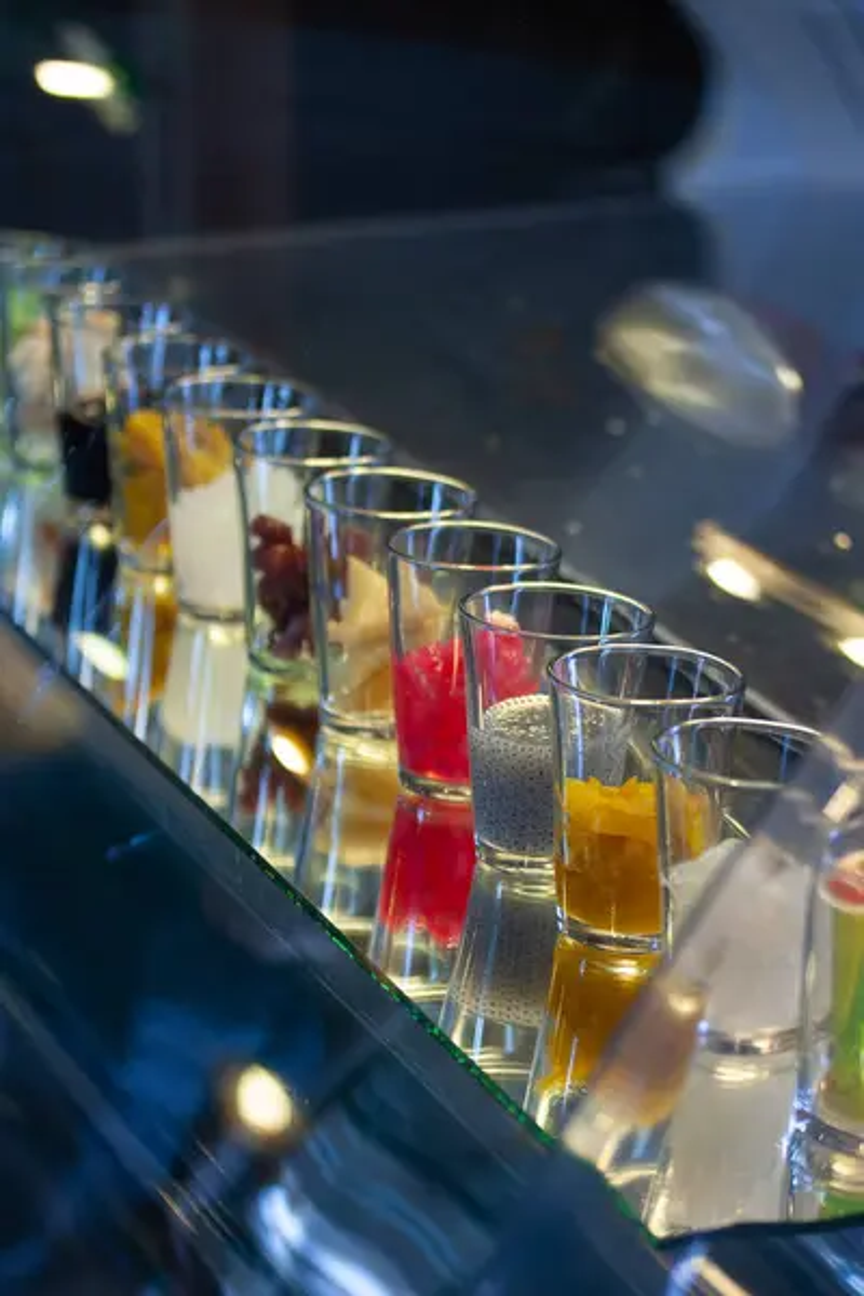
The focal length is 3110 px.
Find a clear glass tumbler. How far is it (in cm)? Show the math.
Position in the image: (709, 834)
Edge pixels: (713, 718), (757, 1050)
Apparent size = sqrt((757 - 713)^2 + (1050 - 718)^2) = 335 px
True size: about 8.1 cm
Depth = focal length * true size / apparent size = 3110 * 8.1 / 335 = 75.2 cm
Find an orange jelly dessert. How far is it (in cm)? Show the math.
Position in the image: (610, 858)
Edge pixels: (599, 780), (618, 936)
Apparent size = sqrt((618 - 599)^2 + (936 - 780)^2) = 157 px
True size: about 4.0 cm
Depth = focal length * true size / apparent size = 3110 * 4.0 / 157 = 79.2 cm
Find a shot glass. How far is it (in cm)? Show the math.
Position in the image: (621, 778)
Edge pixels: (595, 940), (642, 646)
Apparent size = sqrt((642 - 595)^2 + (940 - 646)^2) = 298 px
True size: about 7.7 cm
Depth = focal length * true size / apparent size = 3110 * 7.7 / 298 = 80.4 cm
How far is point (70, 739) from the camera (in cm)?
119.4
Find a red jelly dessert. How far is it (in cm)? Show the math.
Position in the image: (448, 700)
Edge pixels: (400, 763), (506, 636)
Apparent size = sqrt((506 - 400)^2 + (763 - 636)^2) = 165 px
True size: about 4.8 cm
Depth = focal length * true size / apparent size = 3110 * 4.8 / 165 = 90.5 cm
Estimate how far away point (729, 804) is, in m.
0.743
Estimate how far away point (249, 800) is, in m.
0.915
